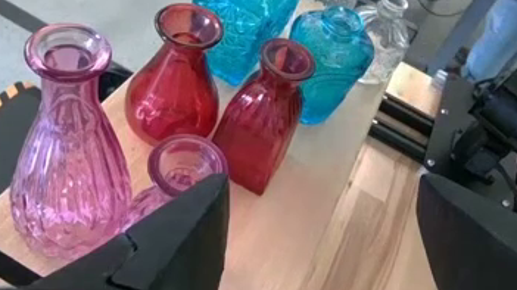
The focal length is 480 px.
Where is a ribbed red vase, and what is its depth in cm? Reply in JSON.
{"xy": [262, 111], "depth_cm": 31.1}
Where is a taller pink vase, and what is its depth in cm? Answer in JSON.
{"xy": [69, 190], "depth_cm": 25.1}
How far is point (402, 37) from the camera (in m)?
0.47
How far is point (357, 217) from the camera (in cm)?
55.0
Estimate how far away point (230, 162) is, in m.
0.34
